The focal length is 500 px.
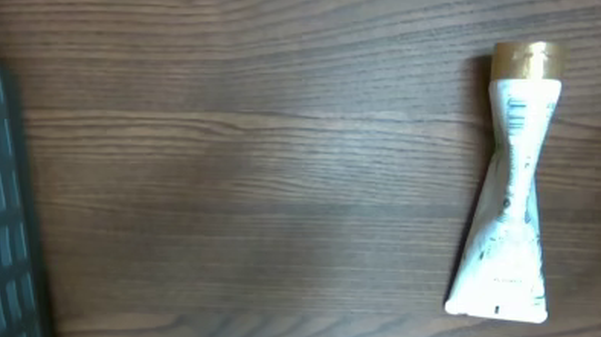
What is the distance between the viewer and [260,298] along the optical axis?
0.396 m

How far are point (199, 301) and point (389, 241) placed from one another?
0.530ft

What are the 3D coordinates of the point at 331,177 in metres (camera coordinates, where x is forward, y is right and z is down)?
(0.395, 0.025, 0.008)

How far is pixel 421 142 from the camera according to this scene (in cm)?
39.4

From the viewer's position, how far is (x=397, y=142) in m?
0.394

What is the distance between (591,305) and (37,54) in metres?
0.488

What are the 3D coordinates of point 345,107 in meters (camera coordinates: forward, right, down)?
(0.394, 0.035, -0.047)

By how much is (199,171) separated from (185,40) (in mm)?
103

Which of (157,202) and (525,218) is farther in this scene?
(157,202)

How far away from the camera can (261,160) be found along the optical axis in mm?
395

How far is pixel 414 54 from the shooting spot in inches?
15.47

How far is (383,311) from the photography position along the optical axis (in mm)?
396

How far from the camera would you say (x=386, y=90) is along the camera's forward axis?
39.3cm

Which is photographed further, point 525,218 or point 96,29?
point 96,29

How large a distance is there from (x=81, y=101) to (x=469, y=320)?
0.357 meters

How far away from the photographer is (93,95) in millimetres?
395

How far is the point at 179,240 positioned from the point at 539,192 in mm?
291

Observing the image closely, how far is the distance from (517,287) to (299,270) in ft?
0.551

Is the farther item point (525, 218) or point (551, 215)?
point (551, 215)

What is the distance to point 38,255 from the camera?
0.384 m

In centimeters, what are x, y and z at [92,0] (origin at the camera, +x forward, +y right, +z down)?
(39.4, -16.2, -13.0)
